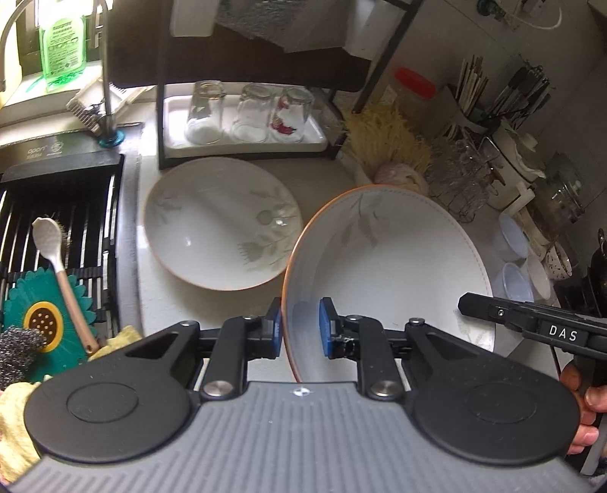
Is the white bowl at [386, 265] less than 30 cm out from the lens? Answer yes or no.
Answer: Yes
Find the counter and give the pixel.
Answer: [326, 170]
